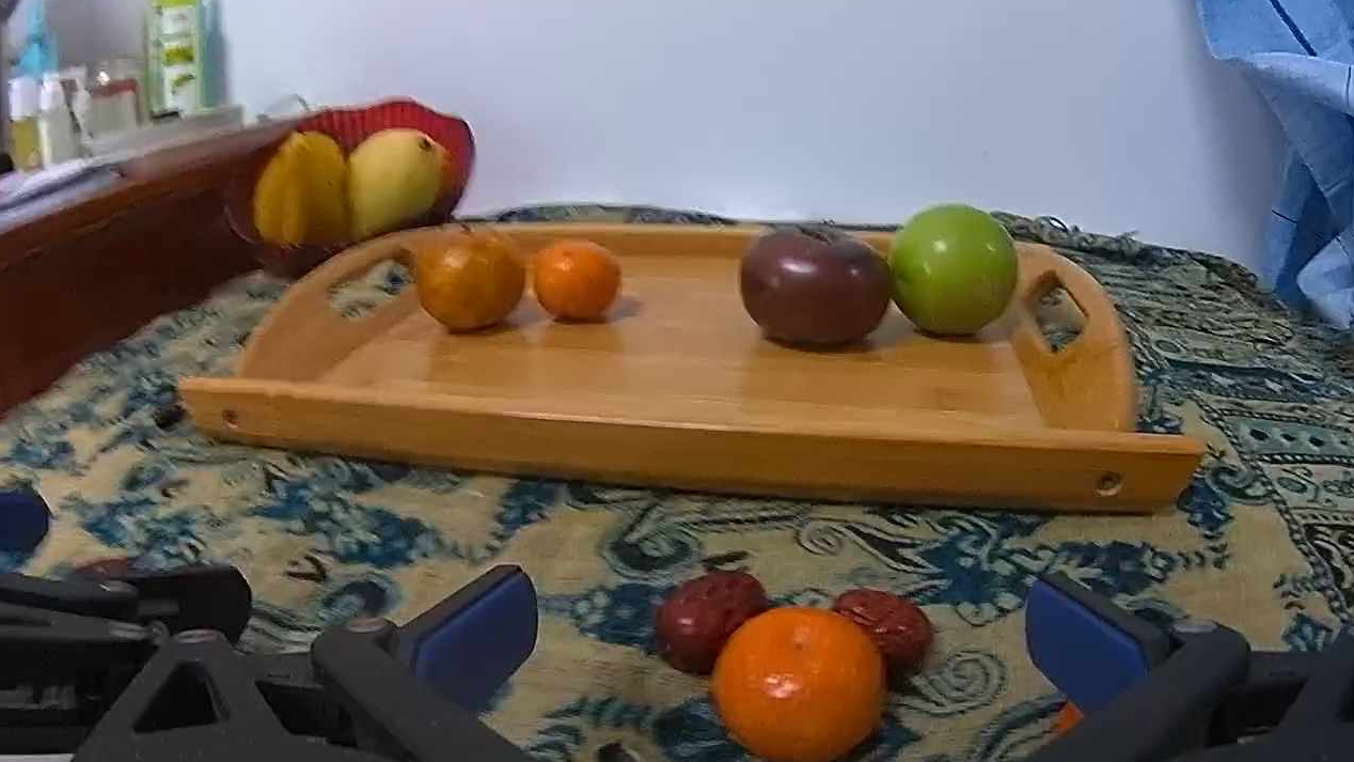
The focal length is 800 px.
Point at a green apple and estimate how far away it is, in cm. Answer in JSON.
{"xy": [950, 259], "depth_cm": 33.1}
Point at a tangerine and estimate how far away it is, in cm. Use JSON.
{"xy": [796, 683], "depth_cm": 15.5}
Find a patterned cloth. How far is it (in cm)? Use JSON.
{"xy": [1336, 504], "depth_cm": 24.3}
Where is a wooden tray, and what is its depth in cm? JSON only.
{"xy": [672, 370], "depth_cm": 31.7}
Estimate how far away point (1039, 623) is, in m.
0.120
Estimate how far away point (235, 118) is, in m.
0.582
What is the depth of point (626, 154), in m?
0.750
